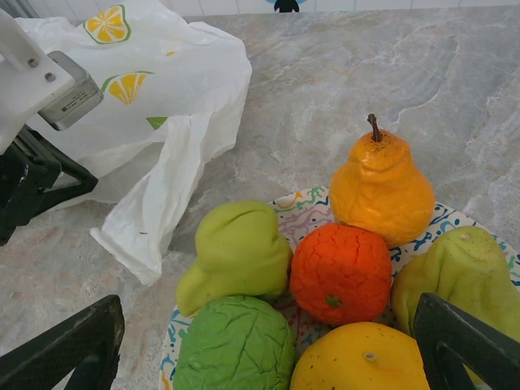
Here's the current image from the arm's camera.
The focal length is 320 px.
### How much space is there between your fingertips and the yellow-green fruit at (x=244, y=256) (centimetres)?
Approximately 8.7 centimeters.

